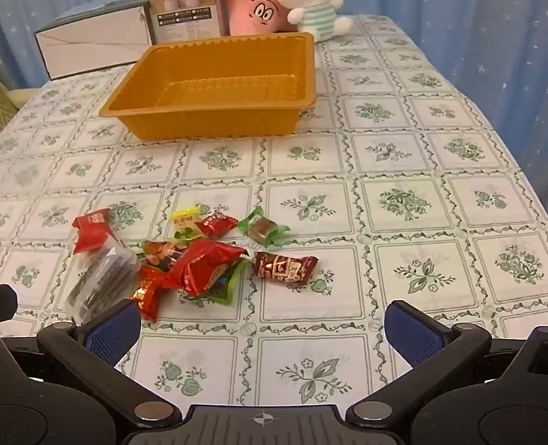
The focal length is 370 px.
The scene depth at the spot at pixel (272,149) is 436 mm.
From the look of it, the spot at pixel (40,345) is 75 mm from the camera.
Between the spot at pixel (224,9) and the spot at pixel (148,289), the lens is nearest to the spot at pixel (148,289).
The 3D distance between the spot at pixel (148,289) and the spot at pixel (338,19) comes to 592 mm.
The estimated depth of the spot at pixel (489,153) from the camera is 401 mm.
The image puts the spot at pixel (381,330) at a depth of 273 mm.
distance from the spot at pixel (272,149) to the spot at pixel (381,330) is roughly 251 mm
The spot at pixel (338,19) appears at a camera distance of 622 mm.
